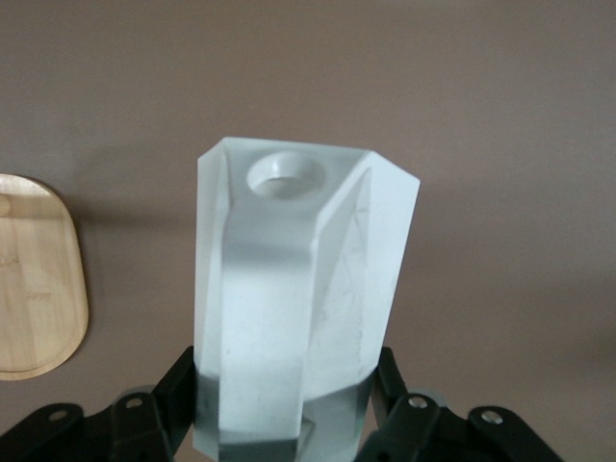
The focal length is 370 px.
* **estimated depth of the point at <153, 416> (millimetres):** 103
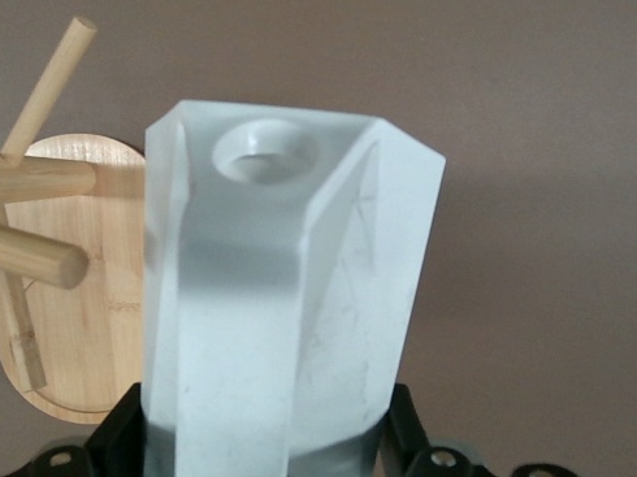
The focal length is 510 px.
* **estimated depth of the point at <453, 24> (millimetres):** 393
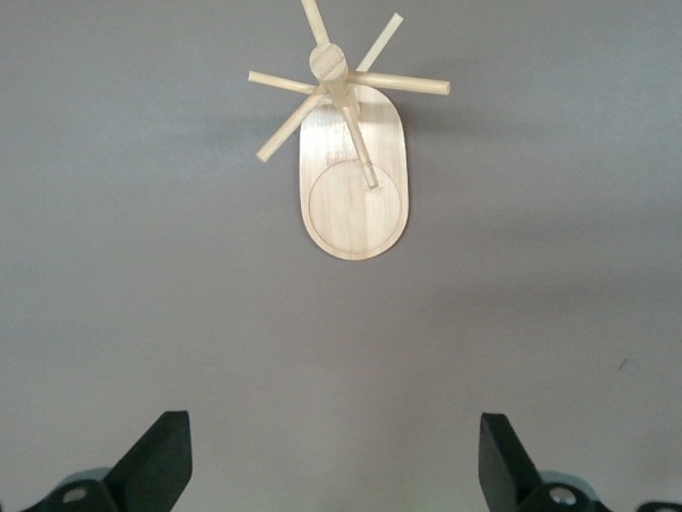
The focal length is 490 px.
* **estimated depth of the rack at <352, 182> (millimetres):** 624
